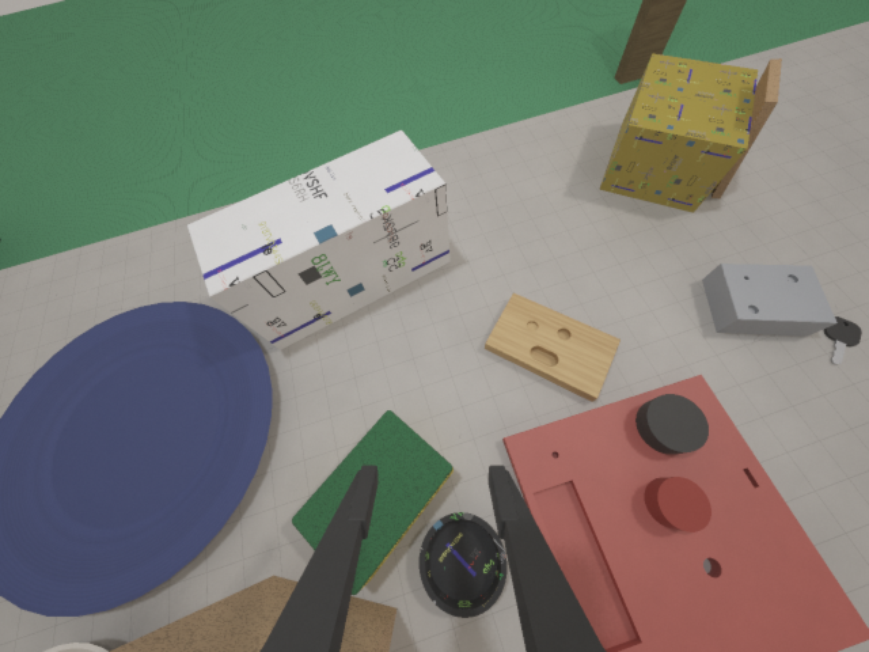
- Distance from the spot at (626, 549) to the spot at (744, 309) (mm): 221 mm
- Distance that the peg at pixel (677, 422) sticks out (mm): 19 mm
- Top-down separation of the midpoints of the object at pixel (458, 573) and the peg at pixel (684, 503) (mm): 157 mm
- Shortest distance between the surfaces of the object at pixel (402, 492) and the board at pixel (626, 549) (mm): 46 mm
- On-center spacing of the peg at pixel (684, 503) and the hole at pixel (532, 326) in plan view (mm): 166 mm
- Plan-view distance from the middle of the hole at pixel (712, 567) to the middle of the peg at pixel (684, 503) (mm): 43 mm
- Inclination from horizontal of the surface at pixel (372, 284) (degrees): 90°
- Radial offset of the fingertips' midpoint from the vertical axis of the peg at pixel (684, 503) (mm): 161 mm
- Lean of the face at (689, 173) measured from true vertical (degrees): 0°
